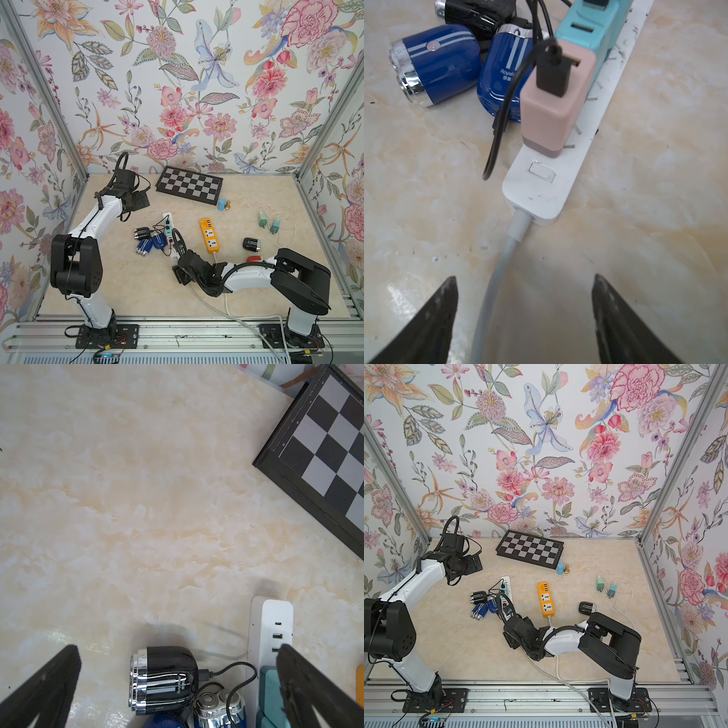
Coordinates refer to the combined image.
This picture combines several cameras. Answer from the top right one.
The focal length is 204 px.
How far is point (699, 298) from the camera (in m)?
0.127
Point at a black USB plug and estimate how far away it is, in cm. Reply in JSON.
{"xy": [554, 74], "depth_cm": 8.3}
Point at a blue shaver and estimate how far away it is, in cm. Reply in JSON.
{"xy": [501, 81], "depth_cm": 15.1}
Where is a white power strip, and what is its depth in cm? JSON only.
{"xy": [536, 192], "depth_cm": 12.5}
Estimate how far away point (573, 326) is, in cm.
12.3
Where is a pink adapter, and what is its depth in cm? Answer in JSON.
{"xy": [550, 104], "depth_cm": 9.2}
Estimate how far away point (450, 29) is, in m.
0.163
